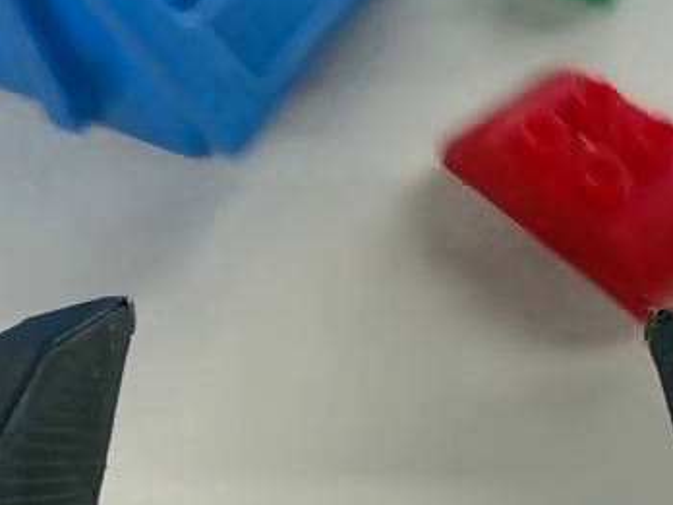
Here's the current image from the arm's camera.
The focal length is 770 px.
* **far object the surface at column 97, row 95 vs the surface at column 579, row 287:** the surface at column 97, row 95
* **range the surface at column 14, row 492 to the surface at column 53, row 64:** 147 mm
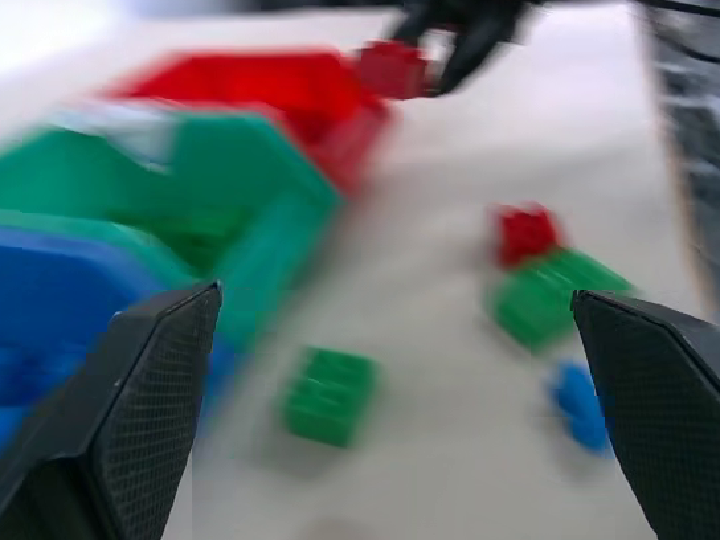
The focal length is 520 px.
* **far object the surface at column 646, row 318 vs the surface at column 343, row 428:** the surface at column 343, row 428
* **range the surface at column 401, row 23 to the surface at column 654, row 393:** 300 mm
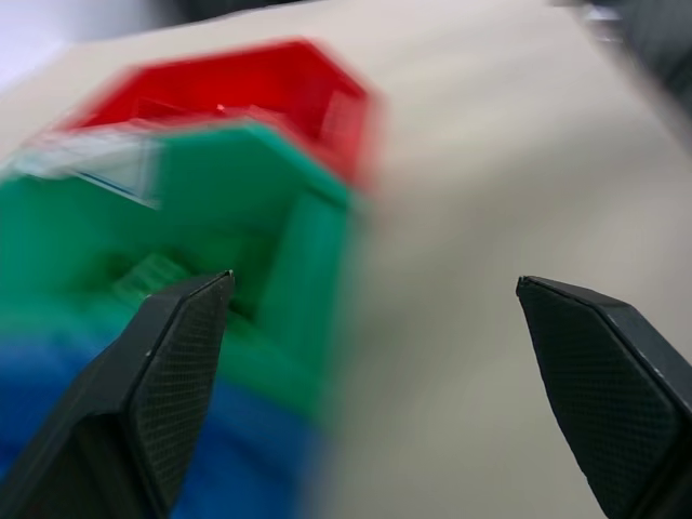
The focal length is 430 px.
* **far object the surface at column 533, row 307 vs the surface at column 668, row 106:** the surface at column 668, row 106
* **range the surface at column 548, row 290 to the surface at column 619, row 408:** 29 mm
